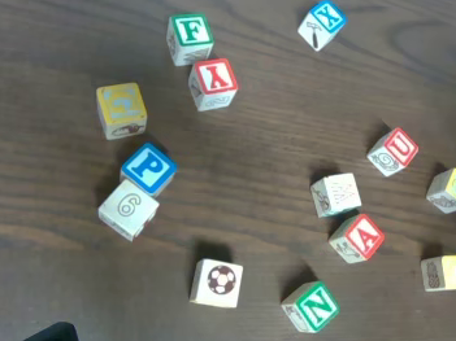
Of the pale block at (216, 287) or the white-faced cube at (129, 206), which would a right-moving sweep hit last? the pale block
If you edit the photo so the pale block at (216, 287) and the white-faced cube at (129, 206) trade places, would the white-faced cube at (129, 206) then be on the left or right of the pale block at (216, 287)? right
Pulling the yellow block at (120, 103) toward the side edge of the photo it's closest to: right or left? left
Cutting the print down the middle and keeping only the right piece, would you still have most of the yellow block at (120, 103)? no
